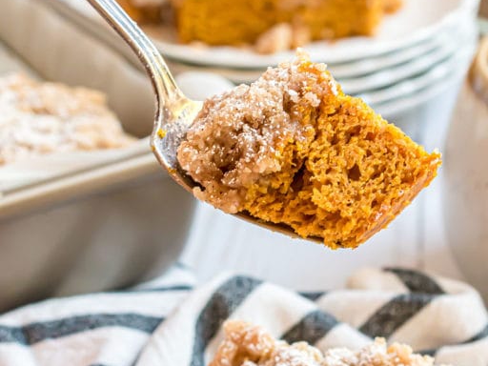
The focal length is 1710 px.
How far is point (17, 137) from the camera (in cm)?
47.3
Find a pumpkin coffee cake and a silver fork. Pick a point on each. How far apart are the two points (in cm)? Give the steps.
Pumpkin coffee cake: pixel (303, 155), depth: about 36.5 cm
Silver fork: pixel (149, 55), depth: about 39.2 cm
Offset in the image plane: about 4.3 cm
Depth offset = 39.2 - 36.5 = 2.7 cm
Straight-line distance = sqrt(offset in the image plane^2 + depth offset^2) = sqrt(4.3^2 + 2.7^2) = 5.1 cm
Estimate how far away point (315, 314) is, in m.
0.451
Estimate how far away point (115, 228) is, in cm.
46.0
